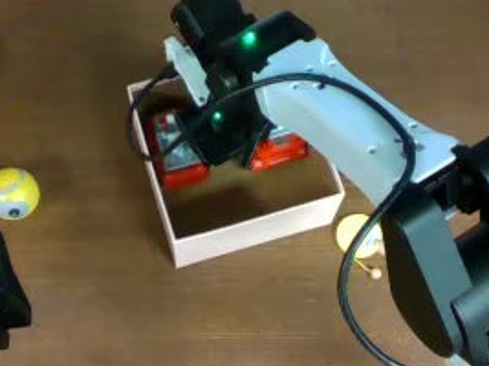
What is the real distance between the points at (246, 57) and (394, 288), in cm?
21.2
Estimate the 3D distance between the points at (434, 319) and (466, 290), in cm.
2.8
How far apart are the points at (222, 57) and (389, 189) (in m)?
0.218
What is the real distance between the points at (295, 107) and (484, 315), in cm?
20.1
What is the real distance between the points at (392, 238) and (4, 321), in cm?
37.7
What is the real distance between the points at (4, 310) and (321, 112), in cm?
32.7
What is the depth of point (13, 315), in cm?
73.4
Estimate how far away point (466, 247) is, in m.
0.554
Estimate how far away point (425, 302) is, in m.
0.536
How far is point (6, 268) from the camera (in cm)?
75.7
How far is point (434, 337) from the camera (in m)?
0.554
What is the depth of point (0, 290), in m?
0.700
